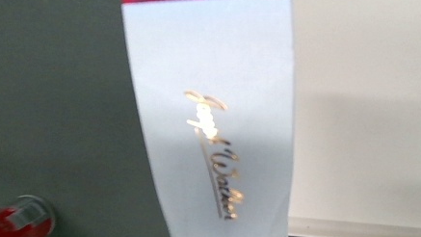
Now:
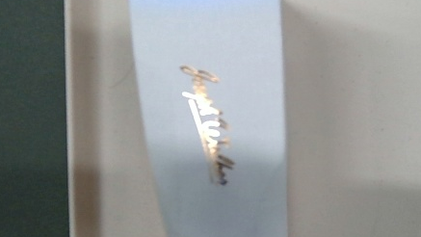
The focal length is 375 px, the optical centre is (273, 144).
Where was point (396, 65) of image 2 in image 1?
[351, 38]
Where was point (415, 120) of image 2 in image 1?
[359, 66]
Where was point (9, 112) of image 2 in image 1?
hidden
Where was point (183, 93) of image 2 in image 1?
moved
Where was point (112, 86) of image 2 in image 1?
hidden
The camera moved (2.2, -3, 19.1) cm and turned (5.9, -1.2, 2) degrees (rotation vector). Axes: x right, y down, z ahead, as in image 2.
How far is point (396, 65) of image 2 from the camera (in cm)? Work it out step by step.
In image 1: (351, 38)
Lens distortion: small
Without the rotation = (351, 38) rotated by (-5.9, 1.2, -2) degrees = (354, 76)
Shift in x = 354 - 396 = -42 px
Pixels from centre = 354 - 273 = 81 px
Depth = (focal length * move right - pixels from centre * move ahead) / shift = (375 * 2.2 - 81 * 19.1) / (-42) = (825 - 1547.1) / (-42) = -722.1 / (-42) = 17.2 cm
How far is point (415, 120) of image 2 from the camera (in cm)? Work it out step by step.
In image 1: (359, 66)
Lens distortion: small
Without the rotation = (359, 66) rotated by (-5.9, 1.2, -2) degrees = (364, 102)
Shift in x = 364 - 415 = -51 px
Pixels from centre = 364 - 273 = 91 px
Depth = (focal length * move right - pixels from centre * move ahead) / shift = (375 * 2.2 - 91 * 19.1) / (-51) = (825 - 1738.1) / (-51) = -913.1 / (-51) = 17.9 cm
